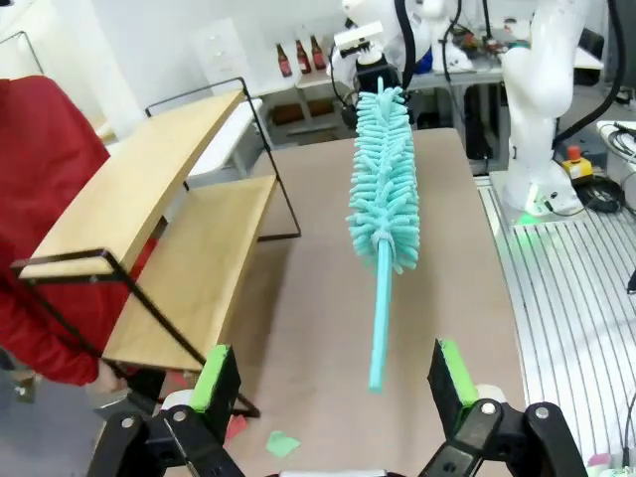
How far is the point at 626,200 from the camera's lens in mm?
758

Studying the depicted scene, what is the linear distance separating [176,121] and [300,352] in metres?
0.420

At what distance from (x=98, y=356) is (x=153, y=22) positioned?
204.8 centimetres

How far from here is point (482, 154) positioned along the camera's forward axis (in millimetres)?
2067

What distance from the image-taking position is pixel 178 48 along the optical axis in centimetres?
194.3

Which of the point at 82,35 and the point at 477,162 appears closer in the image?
the point at 82,35

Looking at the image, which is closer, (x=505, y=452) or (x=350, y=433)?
(x=505, y=452)

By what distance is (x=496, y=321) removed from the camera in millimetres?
521

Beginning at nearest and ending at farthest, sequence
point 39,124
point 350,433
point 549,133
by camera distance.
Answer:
point 350,433, point 39,124, point 549,133

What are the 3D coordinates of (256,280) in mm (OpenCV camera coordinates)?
(-134, 72, 717)

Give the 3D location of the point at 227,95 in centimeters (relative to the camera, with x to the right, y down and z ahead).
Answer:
(-15.4, -23.9, 53.2)

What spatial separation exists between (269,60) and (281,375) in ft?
7.563

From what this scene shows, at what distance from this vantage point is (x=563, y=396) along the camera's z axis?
511mm

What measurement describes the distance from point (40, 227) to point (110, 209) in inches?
13.11

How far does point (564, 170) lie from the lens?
0.807 m

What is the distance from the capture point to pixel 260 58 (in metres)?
2.104

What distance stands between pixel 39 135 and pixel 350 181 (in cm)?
71.8

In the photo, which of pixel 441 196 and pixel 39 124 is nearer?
pixel 39 124

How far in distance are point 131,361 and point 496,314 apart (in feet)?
1.813

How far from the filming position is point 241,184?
0.677 meters

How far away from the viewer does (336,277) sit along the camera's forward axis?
0.671 m

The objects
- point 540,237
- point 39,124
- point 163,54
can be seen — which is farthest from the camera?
point 163,54

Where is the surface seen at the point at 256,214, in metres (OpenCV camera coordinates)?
(-0.110, -0.051, 0.592)
